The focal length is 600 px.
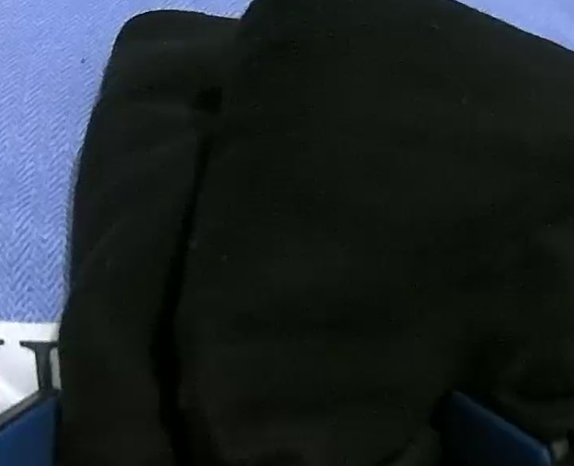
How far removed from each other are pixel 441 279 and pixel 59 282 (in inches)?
3.51

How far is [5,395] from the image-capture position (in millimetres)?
114

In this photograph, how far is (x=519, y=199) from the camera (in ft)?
0.469

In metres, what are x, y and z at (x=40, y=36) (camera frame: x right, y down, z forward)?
(-0.076, -0.062, 0.167)

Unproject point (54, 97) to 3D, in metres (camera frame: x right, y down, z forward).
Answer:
(-0.065, -0.039, 0.157)

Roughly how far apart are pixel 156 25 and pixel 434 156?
98 mm

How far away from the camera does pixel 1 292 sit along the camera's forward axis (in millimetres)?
125

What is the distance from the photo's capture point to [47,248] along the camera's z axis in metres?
0.134

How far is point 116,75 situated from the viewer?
0.530ft

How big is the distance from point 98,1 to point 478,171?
134 mm

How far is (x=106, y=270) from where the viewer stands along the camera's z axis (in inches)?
5.08

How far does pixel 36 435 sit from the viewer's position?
10.5 cm

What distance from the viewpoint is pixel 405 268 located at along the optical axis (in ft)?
0.440
